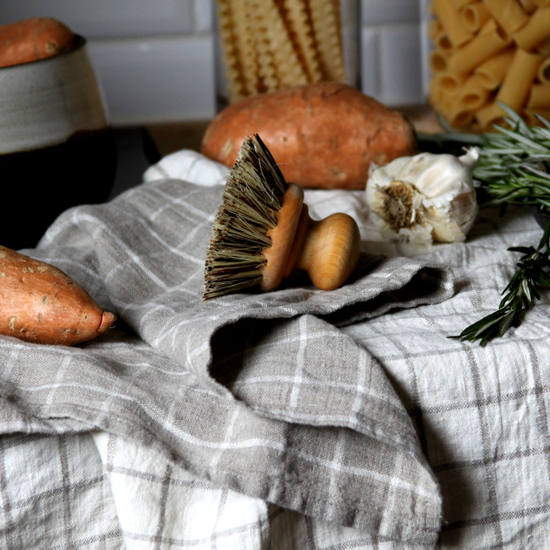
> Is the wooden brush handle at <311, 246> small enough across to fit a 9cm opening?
Yes.
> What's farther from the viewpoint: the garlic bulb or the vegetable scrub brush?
garlic bulb
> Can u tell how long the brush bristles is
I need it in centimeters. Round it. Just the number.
8
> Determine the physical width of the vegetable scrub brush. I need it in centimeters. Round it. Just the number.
7
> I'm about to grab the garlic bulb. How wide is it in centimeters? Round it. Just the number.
6
